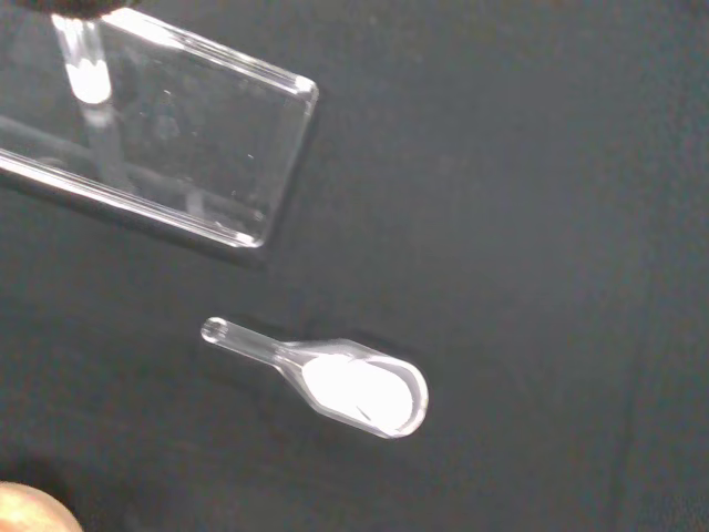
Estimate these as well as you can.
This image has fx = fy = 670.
(1) What's the straight distance from the point at (447, 467) over to the scoop near (331, 381)?
Solution: 3 inches
(2) What's the z-distance of the point at (136, 368) from the camera?
Solution: 12 inches
(3) From where the camera sits, does the scoop near (331, 381) lie nearer than the point at (422, 145)?
Solution: Yes
(4) Tell me the distance from the viewpoint to the point at (608, 259).
Solution: 15 inches
(5) What is the distance between the camera and the point at (650, 235)?
Solution: 15 inches
(6) How far does the camera sit from the point at (575, 90)?
Solution: 16 inches
(7) How far apart are the point at (650, 235) and the point at (575, 90) in real space, point to point?
Solution: 4 inches
